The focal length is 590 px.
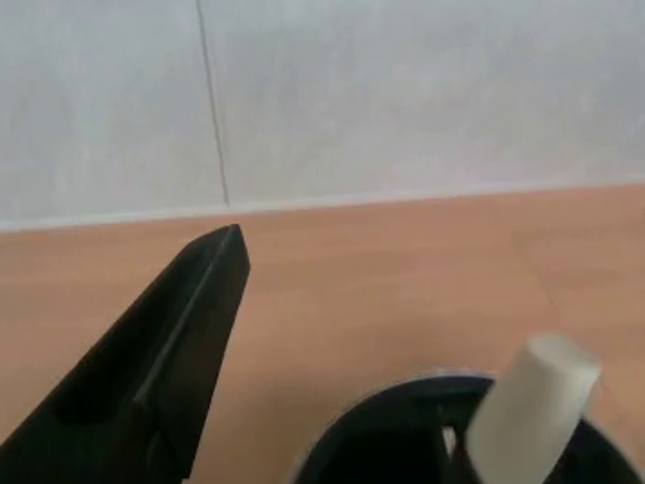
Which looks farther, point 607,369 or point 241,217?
point 241,217

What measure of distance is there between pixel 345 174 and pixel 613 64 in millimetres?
361

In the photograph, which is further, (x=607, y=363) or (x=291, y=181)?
(x=291, y=181)

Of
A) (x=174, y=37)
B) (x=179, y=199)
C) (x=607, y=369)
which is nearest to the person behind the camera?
(x=607, y=369)

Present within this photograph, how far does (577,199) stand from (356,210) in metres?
0.308

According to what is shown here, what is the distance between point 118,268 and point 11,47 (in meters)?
0.220

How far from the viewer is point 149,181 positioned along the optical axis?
69.8cm

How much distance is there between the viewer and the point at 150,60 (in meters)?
0.616

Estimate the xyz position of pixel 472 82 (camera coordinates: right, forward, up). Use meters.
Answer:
(0.176, 0.678, 0.188)

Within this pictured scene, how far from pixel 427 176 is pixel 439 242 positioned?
4.64 inches

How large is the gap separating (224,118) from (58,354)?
0.290 meters

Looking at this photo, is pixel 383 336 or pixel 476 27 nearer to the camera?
pixel 383 336

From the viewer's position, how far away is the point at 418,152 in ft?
2.377

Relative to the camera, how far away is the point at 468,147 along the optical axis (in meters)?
0.733

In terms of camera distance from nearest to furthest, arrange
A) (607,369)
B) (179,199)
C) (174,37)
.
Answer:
(607,369) → (174,37) → (179,199)

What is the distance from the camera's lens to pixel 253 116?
667mm

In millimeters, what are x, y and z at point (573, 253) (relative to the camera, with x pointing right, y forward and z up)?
(298, 661, -13)

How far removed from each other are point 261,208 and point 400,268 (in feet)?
0.621

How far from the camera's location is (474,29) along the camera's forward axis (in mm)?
641

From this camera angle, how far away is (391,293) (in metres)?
0.592

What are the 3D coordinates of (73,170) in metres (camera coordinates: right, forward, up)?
(-0.259, 0.678, 0.075)

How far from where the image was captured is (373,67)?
650 mm

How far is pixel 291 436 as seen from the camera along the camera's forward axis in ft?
1.494
